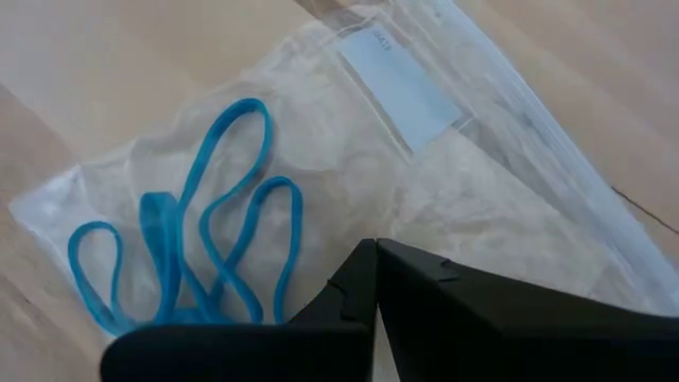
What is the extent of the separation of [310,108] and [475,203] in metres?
0.065

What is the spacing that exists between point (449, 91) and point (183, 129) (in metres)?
0.094

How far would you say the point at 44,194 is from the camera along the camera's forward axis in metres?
0.116

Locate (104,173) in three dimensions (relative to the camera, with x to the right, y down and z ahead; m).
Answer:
(-0.081, -0.007, 0.117)

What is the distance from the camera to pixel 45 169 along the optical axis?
117 mm

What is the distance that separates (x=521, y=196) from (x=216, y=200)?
0.102 metres

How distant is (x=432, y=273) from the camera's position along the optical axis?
0.242 ft

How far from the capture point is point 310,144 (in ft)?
0.387

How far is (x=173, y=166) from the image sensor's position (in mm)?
117

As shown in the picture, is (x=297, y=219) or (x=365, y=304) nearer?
(x=365, y=304)

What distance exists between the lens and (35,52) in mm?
123

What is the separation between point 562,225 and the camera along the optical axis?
0.113 m

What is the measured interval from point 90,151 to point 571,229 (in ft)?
0.542

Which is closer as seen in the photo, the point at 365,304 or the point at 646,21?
the point at 365,304

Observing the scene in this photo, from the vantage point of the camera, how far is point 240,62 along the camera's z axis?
4.81 inches

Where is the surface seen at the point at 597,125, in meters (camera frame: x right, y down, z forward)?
(0.089, -0.024, 0.118)

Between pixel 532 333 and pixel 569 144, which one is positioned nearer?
pixel 532 333
